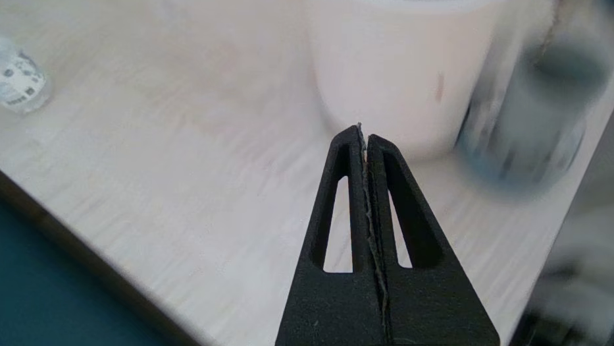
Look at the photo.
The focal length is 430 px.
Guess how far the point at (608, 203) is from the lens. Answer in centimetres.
115.9 centimetres.
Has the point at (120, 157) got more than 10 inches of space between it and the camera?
Yes.
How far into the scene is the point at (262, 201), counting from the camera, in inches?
20.0 inches.
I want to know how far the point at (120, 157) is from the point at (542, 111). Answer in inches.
19.3 inches.
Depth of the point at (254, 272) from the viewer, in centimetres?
46.9 centimetres.
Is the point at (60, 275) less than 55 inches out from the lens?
Yes.
